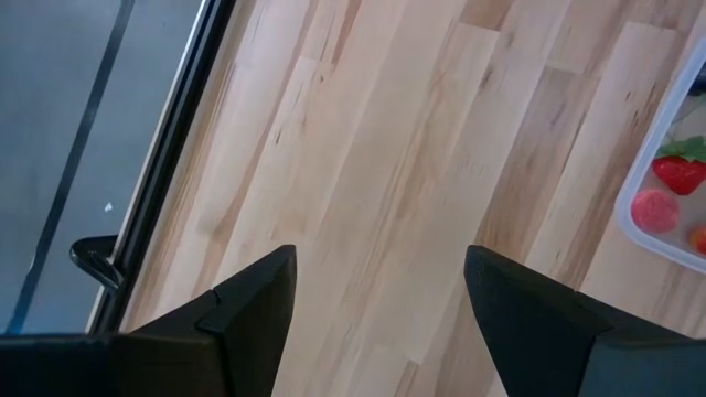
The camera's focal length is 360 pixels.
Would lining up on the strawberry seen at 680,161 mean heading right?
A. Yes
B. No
A. Yes
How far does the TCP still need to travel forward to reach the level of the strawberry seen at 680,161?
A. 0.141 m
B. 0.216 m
A. 0.141 m
